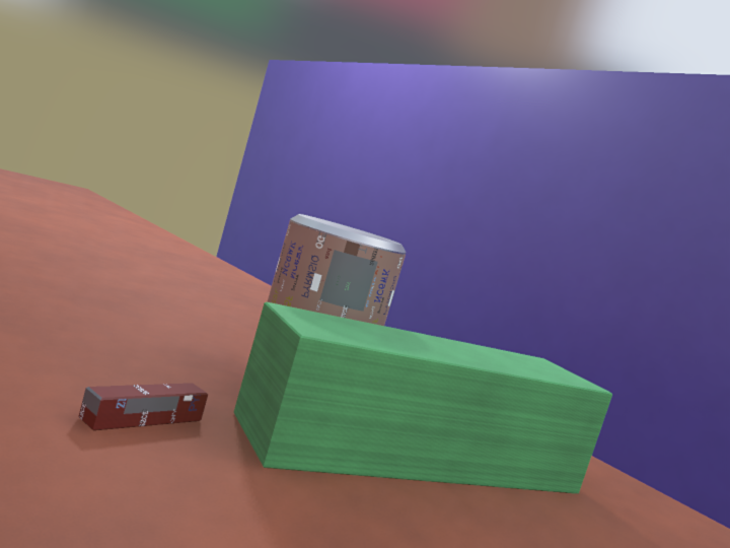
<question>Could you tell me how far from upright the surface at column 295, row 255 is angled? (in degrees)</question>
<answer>0</answer>
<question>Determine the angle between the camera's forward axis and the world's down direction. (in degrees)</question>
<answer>84</answer>
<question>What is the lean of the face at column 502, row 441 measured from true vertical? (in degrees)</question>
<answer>0</answer>
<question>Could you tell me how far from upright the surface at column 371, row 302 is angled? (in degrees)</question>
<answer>0</answer>
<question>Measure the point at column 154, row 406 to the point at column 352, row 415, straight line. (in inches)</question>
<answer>3.6</answer>
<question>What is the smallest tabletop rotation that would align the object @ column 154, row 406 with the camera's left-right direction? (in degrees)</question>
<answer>50</answer>
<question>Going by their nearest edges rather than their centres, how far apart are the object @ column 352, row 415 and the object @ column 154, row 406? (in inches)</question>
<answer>0.8</answer>
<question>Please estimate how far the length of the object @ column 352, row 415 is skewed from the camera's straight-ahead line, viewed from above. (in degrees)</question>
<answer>64</answer>
